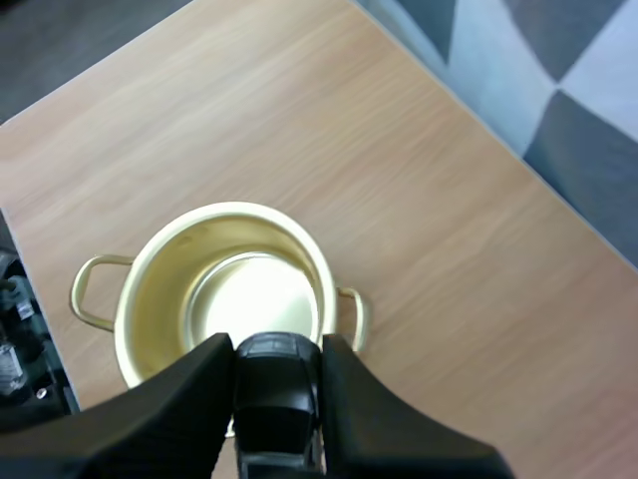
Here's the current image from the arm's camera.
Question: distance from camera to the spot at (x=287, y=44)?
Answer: 0.431 m.

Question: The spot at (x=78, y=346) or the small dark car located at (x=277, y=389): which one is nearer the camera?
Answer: The small dark car located at (x=277, y=389).

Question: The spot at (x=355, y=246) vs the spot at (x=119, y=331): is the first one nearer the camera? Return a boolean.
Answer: False

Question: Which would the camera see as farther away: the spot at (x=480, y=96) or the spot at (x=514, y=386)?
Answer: The spot at (x=480, y=96).

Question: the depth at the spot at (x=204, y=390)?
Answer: 0.088 m.

